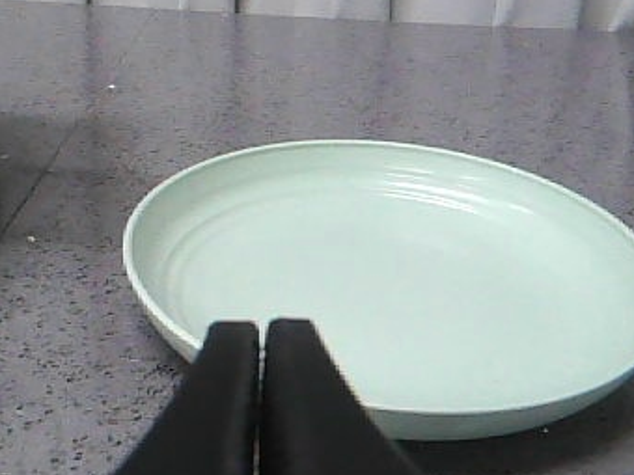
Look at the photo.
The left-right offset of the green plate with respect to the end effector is 6.3 centimetres to the right.
